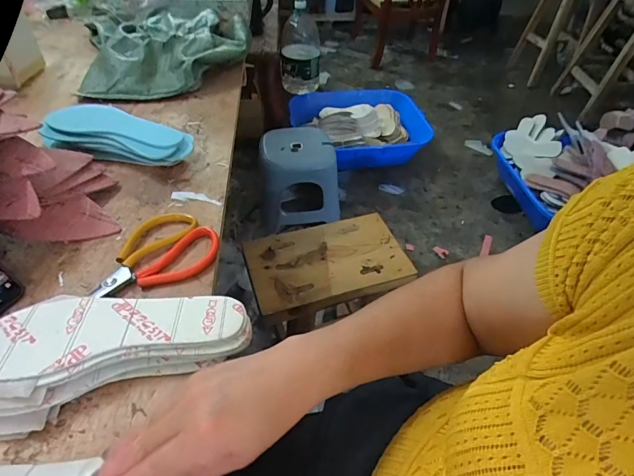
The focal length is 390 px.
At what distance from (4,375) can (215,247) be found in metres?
0.225

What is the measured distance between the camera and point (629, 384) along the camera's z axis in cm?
16.9

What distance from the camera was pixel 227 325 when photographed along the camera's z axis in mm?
362

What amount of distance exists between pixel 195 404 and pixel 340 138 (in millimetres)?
1538

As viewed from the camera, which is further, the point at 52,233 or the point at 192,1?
the point at 192,1

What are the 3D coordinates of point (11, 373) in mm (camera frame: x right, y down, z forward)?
(-247, 110, 315)

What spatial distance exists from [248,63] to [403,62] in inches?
56.43

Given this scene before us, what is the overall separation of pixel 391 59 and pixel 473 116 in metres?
0.751

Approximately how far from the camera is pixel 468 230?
150.4 centimetres

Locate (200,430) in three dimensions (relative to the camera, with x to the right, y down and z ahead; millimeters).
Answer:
(-75, 123, 251)

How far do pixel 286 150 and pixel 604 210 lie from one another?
47.49 inches

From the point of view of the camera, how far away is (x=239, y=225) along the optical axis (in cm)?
147.7

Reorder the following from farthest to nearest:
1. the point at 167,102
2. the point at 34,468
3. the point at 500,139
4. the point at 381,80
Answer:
the point at 381,80
the point at 500,139
the point at 167,102
the point at 34,468

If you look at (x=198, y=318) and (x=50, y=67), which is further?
(x=50, y=67)

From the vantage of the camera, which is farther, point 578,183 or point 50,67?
point 578,183

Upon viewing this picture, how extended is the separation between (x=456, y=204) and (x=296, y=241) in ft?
3.389

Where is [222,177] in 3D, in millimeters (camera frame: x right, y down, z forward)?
(-139, -88, 569)

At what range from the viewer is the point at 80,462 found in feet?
0.986

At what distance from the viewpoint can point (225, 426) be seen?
25.7 cm

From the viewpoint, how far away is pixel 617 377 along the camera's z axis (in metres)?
0.172

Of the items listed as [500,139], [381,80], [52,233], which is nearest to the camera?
[52,233]

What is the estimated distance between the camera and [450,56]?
2.586 meters

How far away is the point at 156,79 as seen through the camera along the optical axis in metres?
0.749
